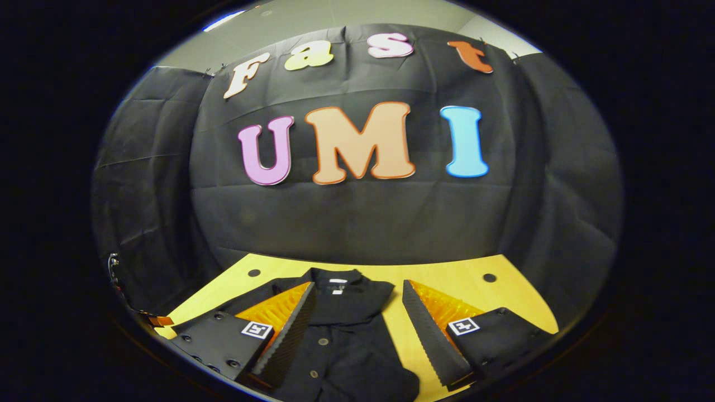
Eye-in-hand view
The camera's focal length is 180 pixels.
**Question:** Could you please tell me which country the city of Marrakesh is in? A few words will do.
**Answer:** It is in Morocco

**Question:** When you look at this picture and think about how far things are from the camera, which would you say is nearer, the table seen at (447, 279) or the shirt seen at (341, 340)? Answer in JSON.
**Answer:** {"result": "shirt"}

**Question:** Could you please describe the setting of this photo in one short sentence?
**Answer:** It shows a light wooden tabletop in front of a dark fabric backdrop with colourful letters on it.

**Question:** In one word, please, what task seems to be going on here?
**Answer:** Folding

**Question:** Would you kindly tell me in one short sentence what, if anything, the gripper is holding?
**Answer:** The gripper's jaws are open and nothing is held between them.

